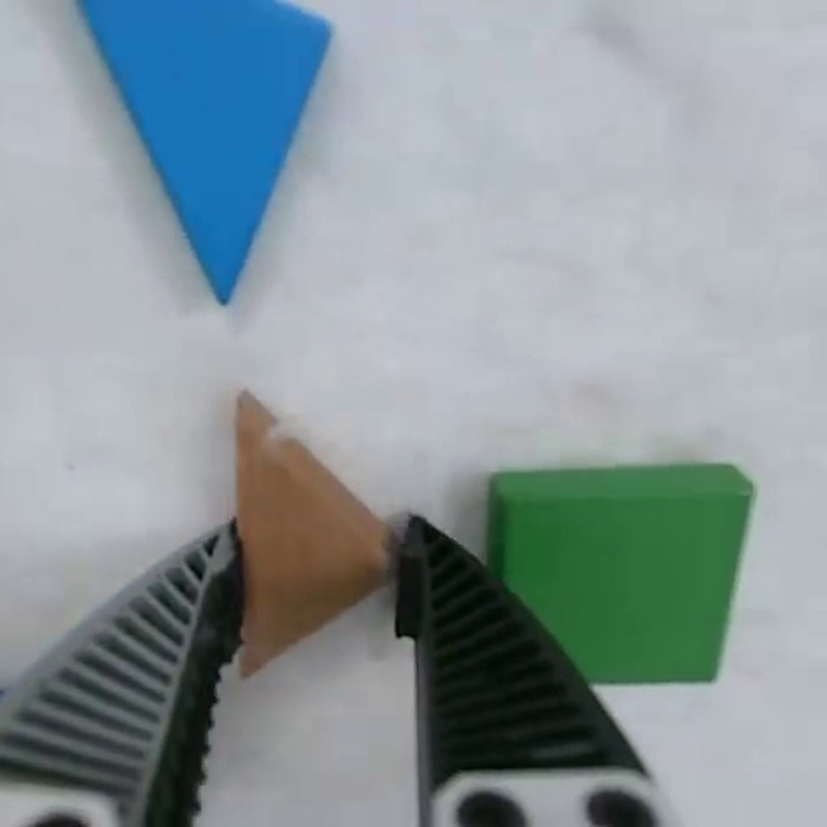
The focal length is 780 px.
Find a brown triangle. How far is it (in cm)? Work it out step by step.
Position in the image: (314, 543)
Opposite edges: (240, 533), (387, 528)
Apparent size = sqrt((387 - 240)**2 + (533 - 528)**2) = 147 px
True size ~ 2.2 cm
Depth = focal length * true size / apparent size = 780 * 2.2 / 147 = 11.7 cm
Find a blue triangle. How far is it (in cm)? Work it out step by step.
Position in the image: (214, 76)
Opposite edges: (151, 153), (315, 76)
Apparent size = sqrt((315 - 151)**2 + (153 - 76)**2) = 181 px
True size ~ 2.1 cm
Depth = focal length * true size / apparent size = 780 * 2.1 / 181 = 9.0 cm
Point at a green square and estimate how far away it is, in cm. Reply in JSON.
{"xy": [619, 555], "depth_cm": 11.3}
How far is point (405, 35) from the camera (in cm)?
9.3
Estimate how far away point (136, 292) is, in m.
0.11
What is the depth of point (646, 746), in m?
0.14
